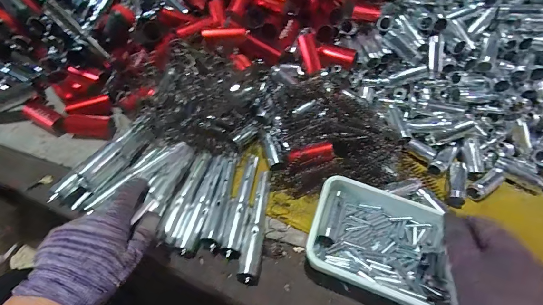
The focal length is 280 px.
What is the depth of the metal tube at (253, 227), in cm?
36.2
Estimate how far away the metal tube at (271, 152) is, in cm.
42.5
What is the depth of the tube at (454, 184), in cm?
42.6
